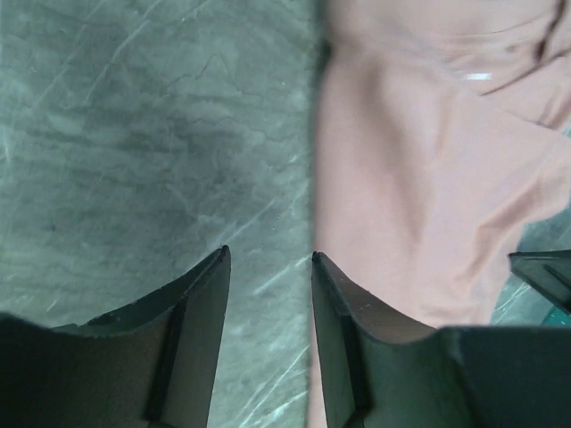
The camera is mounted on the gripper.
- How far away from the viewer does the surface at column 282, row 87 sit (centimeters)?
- The surface at column 282, row 87 sits about 15.1 centimetres away.
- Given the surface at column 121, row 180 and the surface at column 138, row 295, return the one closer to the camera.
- Going with the surface at column 121, row 180.
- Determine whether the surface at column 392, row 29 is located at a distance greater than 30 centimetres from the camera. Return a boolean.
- false
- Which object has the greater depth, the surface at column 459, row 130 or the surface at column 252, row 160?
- The surface at column 459, row 130 is more distant.
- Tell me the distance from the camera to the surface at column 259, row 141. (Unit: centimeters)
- The surface at column 259, row 141 sits about 15.7 centimetres away.
